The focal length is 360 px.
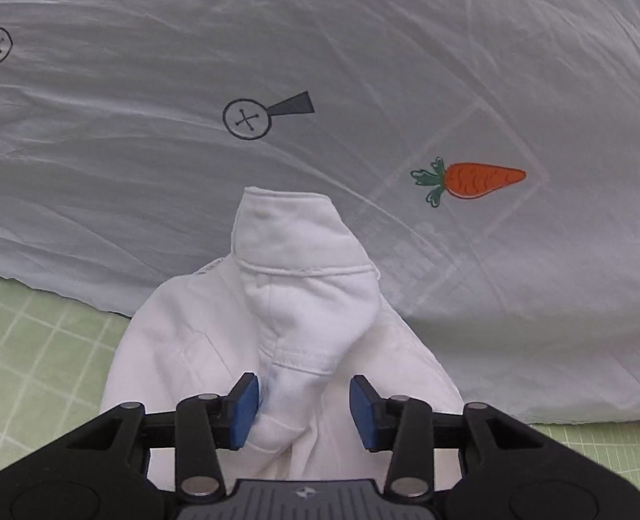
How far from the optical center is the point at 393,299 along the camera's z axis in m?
0.24

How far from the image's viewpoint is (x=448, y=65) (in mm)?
162

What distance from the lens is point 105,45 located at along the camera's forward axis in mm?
149

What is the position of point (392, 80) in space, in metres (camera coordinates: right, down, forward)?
(0.039, -0.098, 0.171)

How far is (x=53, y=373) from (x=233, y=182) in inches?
7.06

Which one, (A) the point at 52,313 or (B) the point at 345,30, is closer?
(B) the point at 345,30

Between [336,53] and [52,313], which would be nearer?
[336,53]

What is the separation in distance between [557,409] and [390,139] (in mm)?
337

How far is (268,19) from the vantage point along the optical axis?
15.1 centimetres

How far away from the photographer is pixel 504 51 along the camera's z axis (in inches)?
5.93

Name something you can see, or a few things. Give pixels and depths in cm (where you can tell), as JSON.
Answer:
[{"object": "white garment", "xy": [305, 315]}, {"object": "grey printed sheet", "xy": [163, 168], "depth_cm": 20.2}]

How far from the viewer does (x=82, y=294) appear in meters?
0.23

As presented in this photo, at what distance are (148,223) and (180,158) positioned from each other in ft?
0.18

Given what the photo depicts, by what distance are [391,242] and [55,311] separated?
0.26m

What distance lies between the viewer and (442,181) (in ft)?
0.67

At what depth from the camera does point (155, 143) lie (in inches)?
7.56

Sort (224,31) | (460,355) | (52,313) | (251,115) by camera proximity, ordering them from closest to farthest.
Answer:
(224,31) < (251,115) < (52,313) < (460,355)

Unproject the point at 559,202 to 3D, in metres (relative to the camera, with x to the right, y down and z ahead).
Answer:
(0.162, -0.043, 0.197)
